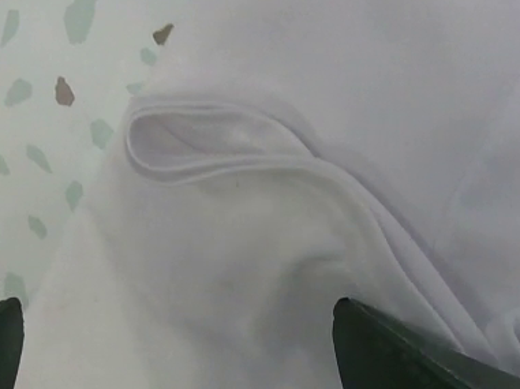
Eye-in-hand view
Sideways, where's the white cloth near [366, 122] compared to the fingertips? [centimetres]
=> 5 centimetres right.
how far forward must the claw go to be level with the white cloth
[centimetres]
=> 4 centimetres.
